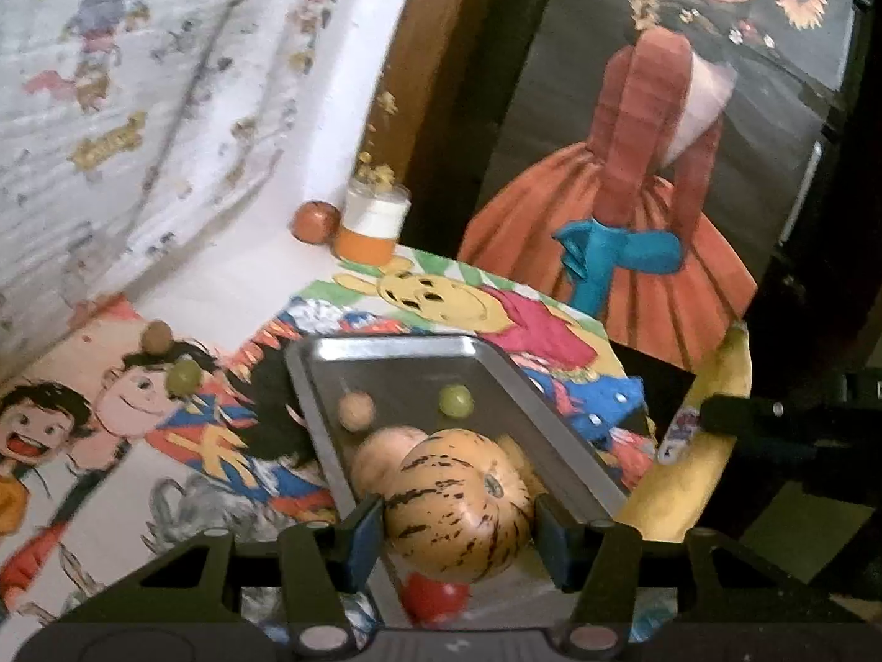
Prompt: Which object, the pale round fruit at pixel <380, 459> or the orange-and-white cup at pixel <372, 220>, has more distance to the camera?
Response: The orange-and-white cup.

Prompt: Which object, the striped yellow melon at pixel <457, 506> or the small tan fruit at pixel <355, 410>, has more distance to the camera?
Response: The small tan fruit.

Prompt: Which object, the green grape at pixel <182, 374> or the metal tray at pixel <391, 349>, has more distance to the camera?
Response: The metal tray.

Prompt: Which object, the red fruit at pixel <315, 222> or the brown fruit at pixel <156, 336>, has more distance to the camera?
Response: The red fruit.

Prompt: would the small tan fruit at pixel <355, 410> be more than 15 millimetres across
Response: Yes.

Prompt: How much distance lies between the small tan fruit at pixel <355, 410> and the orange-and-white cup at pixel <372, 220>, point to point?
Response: 33.1 centimetres.

